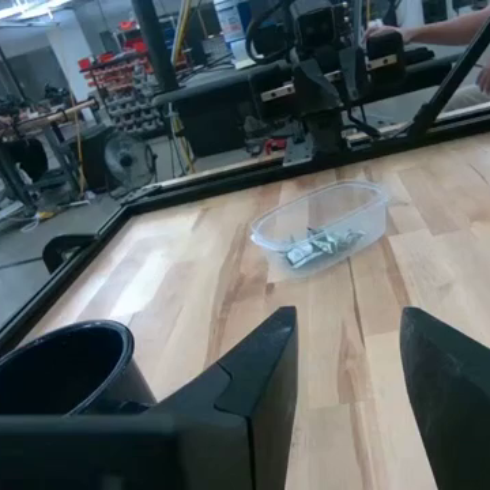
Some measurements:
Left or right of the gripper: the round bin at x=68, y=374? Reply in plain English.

In the photo, the round bin at x=68, y=374 is found to the left of the gripper.

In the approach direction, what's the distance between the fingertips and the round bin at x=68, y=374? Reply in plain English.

The gripper's remaining advance to be level with the round bin at x=68, y=374 is 13.7 centimeters.

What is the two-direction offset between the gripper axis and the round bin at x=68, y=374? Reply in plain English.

The alignment correction needed for the round bin at x=68, y=374 in gripper coordinates is 16.4 centimeters to the left and 11.4 centimeters down.

